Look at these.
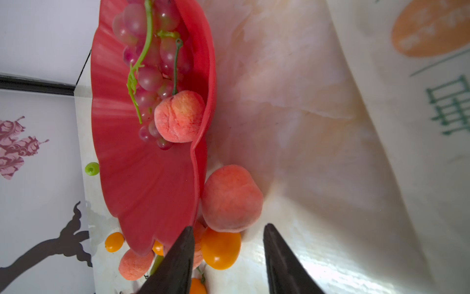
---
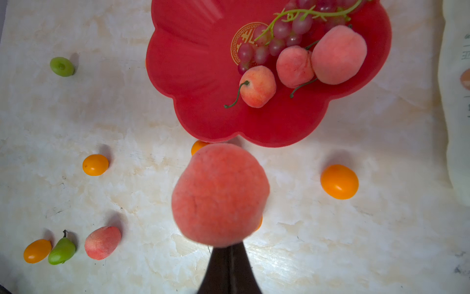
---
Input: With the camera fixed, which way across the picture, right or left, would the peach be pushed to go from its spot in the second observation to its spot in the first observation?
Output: left
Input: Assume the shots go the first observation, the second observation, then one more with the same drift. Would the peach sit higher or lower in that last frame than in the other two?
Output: higher
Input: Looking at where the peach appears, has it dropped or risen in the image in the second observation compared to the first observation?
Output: risen
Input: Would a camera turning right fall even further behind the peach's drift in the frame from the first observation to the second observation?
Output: no
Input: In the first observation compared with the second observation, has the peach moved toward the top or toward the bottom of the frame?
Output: toward the bottom
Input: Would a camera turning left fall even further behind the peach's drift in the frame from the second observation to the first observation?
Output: no
